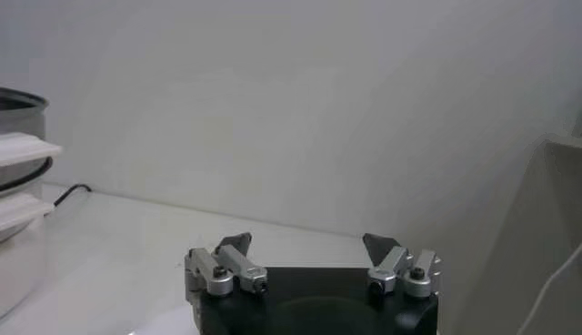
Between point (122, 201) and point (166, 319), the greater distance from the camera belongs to point (122, 201).
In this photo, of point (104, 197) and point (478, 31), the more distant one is point (104, 197).
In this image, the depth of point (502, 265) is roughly 634 mm.
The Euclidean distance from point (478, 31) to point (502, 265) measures 479 mm.
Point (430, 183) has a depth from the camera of 600 mm.
